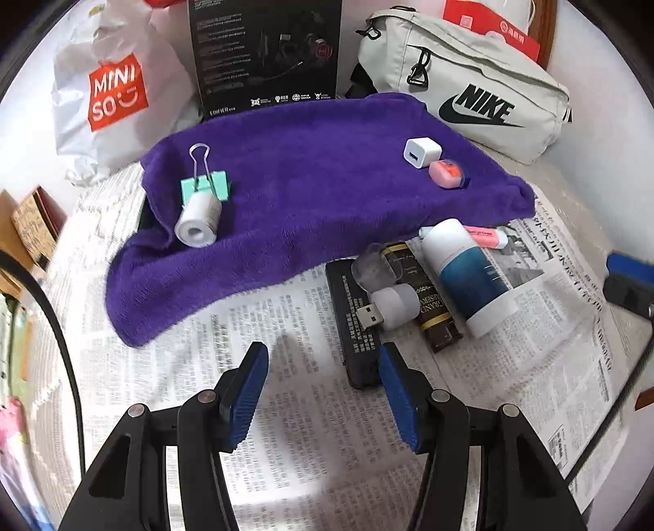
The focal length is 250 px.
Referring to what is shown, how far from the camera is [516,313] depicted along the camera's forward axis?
0.488 ft

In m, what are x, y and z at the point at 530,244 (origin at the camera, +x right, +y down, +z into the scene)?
(0.209, -0.039, 0.187)

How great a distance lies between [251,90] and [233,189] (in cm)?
22.1

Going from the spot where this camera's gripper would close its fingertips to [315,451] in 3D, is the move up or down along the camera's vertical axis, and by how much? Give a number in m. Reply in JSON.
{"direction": "down", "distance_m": 0.049}

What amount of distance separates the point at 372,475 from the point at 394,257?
12.9 cm

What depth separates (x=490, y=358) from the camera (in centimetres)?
13.1

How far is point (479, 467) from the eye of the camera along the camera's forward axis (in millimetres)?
90

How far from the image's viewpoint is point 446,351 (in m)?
0.14

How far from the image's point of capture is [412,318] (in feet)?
0.44

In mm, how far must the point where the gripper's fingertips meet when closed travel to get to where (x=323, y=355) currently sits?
7

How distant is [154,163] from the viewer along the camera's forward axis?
181mm

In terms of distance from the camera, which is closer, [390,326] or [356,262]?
[390,326]

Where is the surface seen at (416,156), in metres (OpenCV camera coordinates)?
(0.095, -0.129, 0.219)

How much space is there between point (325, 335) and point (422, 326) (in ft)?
0.19

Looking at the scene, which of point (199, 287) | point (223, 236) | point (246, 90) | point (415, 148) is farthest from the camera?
point (246, 90)

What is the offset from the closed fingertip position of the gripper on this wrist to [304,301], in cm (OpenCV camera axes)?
(-1.1, -2.4, 2.2)

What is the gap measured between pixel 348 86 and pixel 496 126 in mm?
282

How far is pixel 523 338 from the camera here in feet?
0.45

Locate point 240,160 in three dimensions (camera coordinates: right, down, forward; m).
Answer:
(-0.085, -0.126, 0.225)

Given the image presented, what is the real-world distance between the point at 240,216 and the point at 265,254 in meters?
0.06

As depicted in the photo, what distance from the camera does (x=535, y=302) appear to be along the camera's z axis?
0.501 ft

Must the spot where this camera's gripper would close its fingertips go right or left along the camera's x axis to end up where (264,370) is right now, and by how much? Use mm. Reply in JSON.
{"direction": "left", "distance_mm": 28}

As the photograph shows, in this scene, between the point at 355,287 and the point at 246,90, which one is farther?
the point at 246,90

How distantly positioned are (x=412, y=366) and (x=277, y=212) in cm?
14.4

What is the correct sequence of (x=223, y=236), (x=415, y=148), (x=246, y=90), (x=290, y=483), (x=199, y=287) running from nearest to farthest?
(x=290, y=483), (x=199, y=287), (x=223, y=236), (x=415, y=148), (x=246, y=90)

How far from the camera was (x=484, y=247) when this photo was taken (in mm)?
178

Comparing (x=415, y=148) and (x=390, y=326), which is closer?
(x=390, y=326)
